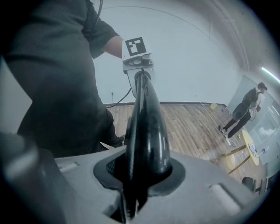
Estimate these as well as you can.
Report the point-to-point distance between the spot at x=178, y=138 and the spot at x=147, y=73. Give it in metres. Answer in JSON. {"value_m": 1.20}
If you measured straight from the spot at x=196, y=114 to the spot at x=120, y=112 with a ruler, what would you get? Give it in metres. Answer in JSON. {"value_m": 2.03}
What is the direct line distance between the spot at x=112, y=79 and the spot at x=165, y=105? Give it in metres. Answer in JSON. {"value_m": 1.43}
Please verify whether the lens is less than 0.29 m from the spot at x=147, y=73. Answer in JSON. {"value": true}
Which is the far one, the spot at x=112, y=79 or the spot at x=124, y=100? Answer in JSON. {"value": "spot at x=124, y=100"}
